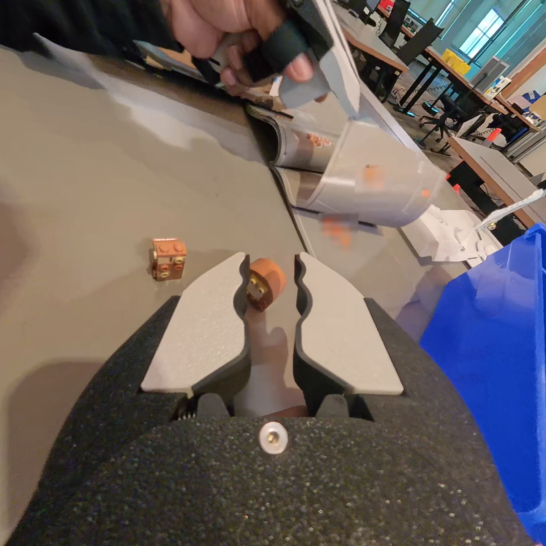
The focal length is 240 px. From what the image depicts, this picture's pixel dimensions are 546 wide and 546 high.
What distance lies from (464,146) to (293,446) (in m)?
1.879

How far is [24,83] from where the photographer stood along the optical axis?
19.9 cm

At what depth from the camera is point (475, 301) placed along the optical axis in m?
0.209

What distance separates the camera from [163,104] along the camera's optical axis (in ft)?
0.853

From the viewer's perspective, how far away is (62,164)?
177 mm

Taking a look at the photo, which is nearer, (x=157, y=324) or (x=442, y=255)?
(x=157, y=324)

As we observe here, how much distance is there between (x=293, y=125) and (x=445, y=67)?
4.614 meters

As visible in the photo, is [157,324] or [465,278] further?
[465,278]

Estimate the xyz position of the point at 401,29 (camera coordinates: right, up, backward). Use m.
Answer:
(1.969, 3.744, -3.698)

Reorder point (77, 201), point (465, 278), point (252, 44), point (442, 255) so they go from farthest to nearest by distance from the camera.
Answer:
point (442, 255) > point (465, 278) > point (252, 44) > point (77, 201)

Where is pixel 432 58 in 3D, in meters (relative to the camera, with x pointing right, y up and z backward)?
(2.217, 2.986, -3.341)

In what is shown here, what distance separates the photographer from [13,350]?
4.61 inches

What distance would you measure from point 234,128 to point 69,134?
6.55 inches

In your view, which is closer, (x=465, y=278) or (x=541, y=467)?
(x=541, y=467)

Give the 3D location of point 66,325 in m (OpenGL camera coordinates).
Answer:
(-0.113, -0.029, -0.130)

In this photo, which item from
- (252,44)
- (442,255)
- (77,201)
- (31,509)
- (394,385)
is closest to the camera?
(31,509)

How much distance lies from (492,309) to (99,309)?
26.7 centimetres

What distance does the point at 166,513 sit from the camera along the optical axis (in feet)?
0.131

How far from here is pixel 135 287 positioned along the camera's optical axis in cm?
15.5

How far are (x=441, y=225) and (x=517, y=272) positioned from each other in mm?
142

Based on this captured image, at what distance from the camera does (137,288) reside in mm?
155

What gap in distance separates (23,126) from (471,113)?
15.962ft

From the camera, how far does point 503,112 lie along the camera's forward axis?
337.4 centimetres
